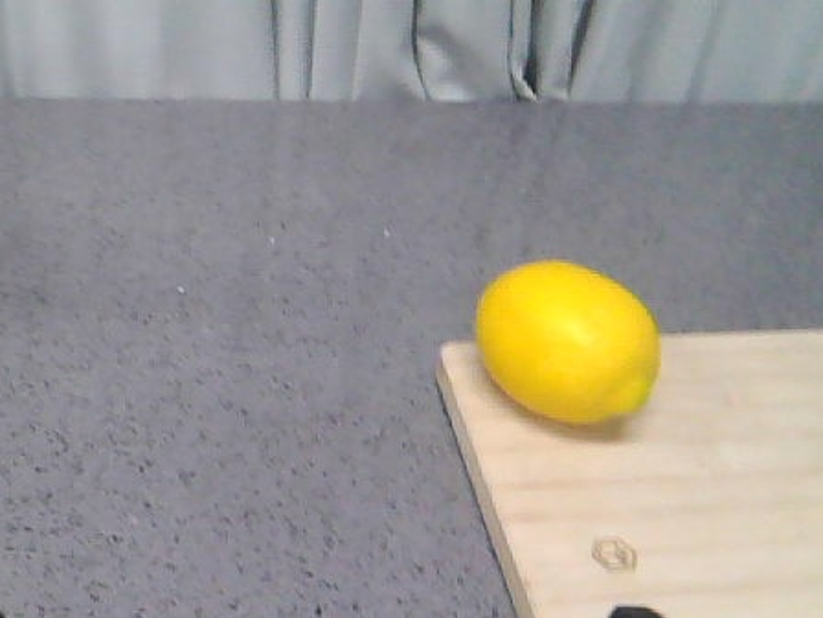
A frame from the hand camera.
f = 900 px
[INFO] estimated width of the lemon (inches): 3
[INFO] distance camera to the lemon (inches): 15
